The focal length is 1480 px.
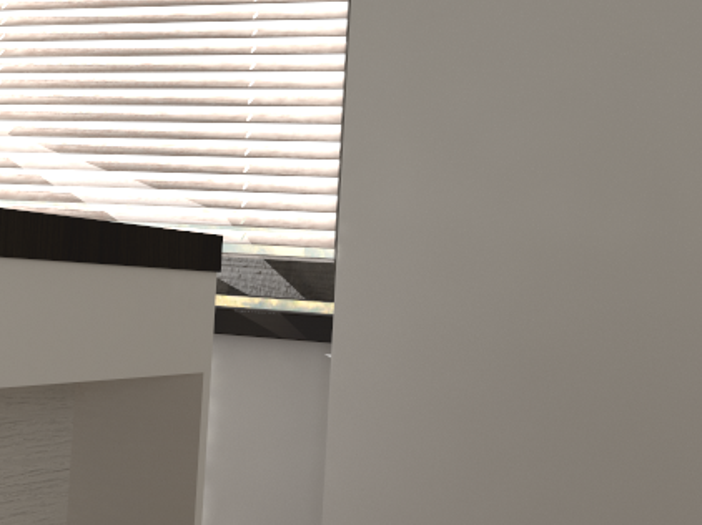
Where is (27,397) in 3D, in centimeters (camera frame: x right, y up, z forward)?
(-45, -19, 202)

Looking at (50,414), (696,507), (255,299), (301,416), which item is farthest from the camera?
(255,299)

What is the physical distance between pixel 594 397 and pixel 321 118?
833 millimetres

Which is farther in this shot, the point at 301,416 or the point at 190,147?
the point at 190,147

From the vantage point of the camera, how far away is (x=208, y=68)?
301cm

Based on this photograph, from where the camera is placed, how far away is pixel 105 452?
2.12m

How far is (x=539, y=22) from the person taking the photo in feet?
8.14

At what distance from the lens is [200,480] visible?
2.08 metres

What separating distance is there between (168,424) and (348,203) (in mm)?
649

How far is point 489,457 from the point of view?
97.9 inches

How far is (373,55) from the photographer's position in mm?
2577

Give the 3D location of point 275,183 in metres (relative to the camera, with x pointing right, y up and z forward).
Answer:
(-0.15, 0.16, 2.97)

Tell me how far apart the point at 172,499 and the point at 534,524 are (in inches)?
26.3

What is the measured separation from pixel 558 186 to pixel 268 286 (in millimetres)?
695

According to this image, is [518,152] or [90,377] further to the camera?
[518,152]

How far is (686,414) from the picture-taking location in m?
2.39

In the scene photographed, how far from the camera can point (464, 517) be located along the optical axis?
8.19ft

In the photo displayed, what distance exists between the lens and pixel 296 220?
295 cm

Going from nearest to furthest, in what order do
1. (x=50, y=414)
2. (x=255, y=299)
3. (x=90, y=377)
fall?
(x=90, y=377) → (x=50, y=414) → (x=255, y=299)

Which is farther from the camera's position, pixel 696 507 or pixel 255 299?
pixel 255 299

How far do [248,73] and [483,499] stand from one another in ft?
35.0

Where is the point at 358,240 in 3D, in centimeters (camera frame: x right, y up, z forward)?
(1, 4, 257)

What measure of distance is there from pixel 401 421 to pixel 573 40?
696mm
